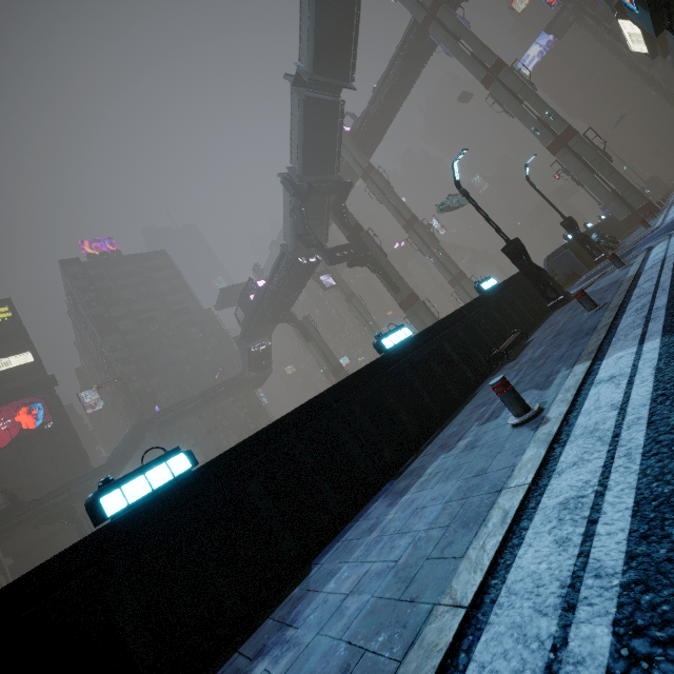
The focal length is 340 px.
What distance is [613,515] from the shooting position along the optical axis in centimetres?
202

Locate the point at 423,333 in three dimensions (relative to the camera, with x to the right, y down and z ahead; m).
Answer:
(2.30, -0.10, 8.92)

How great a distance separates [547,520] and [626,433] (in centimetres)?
102

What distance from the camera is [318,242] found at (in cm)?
3003

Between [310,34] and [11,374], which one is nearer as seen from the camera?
[310,34]

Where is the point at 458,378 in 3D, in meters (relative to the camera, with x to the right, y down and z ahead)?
(3.02, 1.03, 8.38)

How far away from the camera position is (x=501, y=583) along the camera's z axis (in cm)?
215

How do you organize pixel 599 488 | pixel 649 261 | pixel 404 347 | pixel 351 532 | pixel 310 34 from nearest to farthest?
1. pixel 599 488
2. pixel 351 532
3. pixel 404 347
4. pixel 649 261
5. pixel 310 34

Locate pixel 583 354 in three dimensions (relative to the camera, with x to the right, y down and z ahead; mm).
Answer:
(3830, 269, 5227)

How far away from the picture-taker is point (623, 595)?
155 centimetres

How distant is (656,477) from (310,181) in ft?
105

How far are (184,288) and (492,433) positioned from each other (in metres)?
71.5

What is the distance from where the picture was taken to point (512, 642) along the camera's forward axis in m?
1.70

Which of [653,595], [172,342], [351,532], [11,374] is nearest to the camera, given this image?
[653,595]

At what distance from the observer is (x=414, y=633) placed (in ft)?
7.23

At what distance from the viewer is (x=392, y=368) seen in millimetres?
7500

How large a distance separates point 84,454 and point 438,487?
190 feet

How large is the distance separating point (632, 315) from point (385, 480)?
16.2ft

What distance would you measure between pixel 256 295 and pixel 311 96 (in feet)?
69.0

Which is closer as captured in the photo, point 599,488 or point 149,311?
point 599,488

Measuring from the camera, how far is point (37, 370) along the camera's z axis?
49406 mm

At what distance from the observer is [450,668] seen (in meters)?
1.83

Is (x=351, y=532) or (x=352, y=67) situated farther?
(x=352, y=67)
